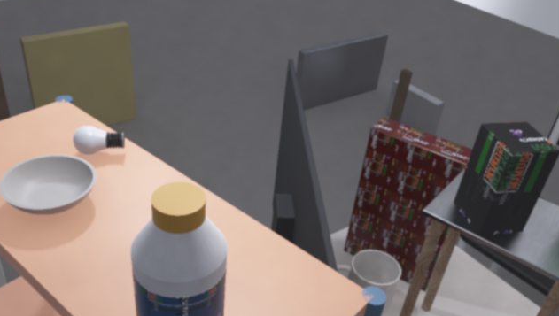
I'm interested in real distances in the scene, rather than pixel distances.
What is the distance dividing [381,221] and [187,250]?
0.79 meters

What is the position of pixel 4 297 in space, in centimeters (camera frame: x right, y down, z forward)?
(-33.9, 17.3, 64.4)

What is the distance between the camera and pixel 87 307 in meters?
0.37

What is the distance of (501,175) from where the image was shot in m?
0.68

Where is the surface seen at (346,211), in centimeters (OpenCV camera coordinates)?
(31.4, 25.0, 254.0)

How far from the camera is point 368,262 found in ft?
3.38

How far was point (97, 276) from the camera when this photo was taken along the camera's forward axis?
1.310ft

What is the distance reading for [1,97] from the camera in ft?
7.75

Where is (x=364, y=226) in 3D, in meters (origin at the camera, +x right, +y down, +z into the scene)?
(0.167, 0.135, 1.069)

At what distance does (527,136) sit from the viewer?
27.34 inches

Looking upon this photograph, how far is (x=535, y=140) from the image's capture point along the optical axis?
2.259ft

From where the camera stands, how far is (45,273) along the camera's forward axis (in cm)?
39.6

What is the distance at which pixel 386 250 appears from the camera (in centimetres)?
106.4

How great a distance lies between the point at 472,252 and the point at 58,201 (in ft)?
7.26
